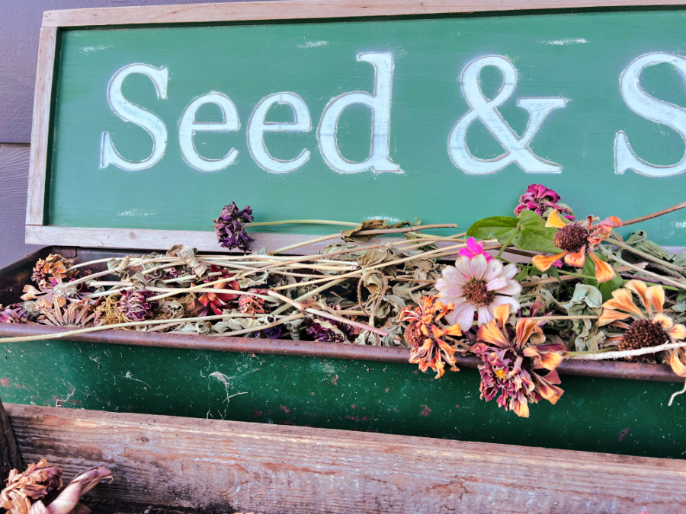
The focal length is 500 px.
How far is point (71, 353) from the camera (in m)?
0.370
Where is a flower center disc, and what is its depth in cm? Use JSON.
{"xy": [642, 336], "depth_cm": 27.8}
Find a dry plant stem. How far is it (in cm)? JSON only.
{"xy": [373, 267], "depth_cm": 35.4}
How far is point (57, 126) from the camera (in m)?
0.511
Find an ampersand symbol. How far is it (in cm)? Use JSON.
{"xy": [498, 122], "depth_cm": 44.7}
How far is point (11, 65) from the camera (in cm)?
57.6
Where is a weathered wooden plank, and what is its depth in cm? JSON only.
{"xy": [41, 126], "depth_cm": 50.3}
